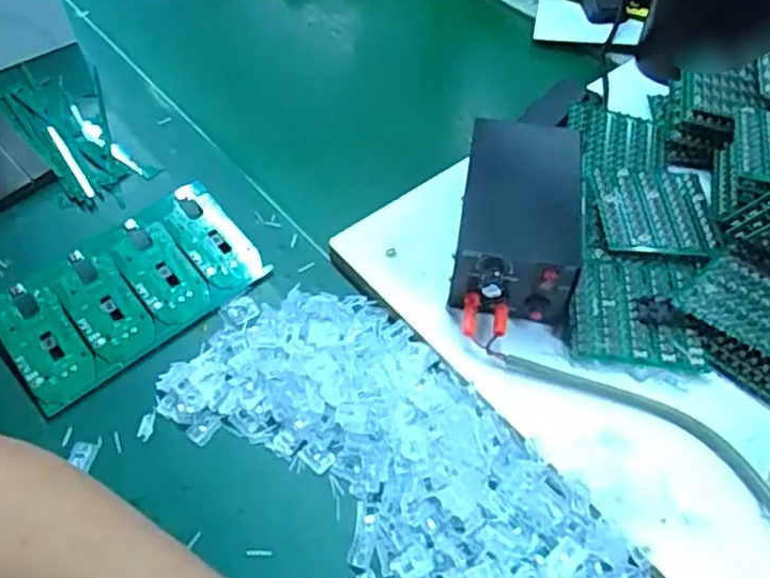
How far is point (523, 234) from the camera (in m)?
0.478
